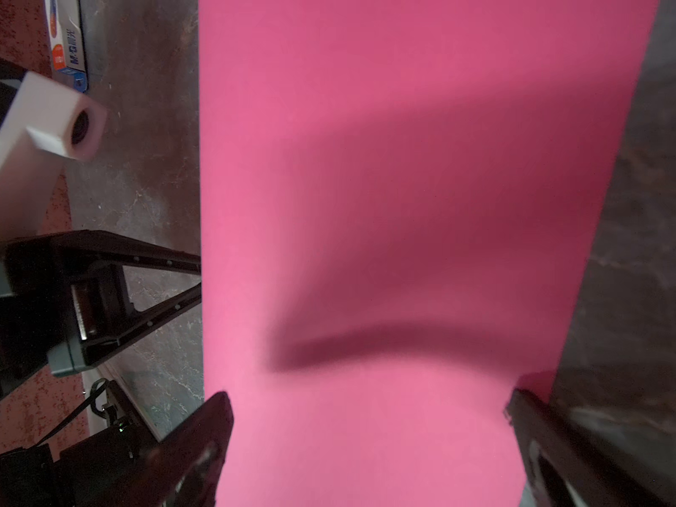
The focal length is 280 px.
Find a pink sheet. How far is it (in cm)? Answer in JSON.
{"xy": [412, 132], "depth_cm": 8.7}
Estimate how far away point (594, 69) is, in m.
0.073
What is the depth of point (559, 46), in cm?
7.4
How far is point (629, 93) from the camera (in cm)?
7.1
